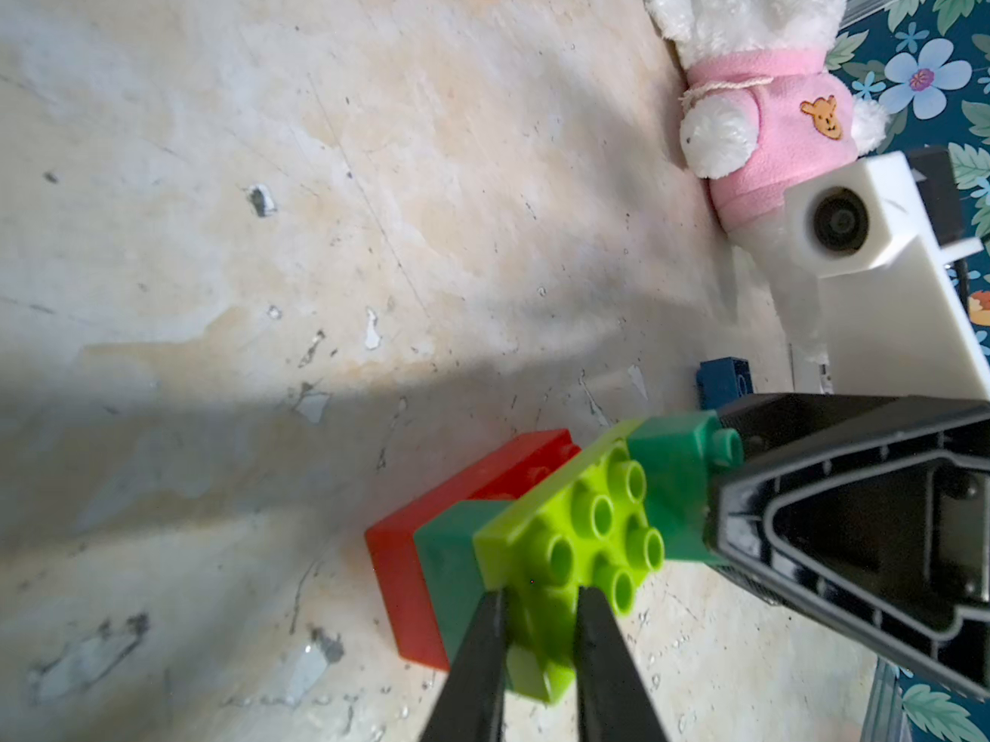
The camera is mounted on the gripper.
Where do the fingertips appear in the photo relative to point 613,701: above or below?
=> above
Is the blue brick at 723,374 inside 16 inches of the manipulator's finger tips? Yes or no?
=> yes
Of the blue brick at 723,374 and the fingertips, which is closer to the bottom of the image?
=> the fingertips
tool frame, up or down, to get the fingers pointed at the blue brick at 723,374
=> down
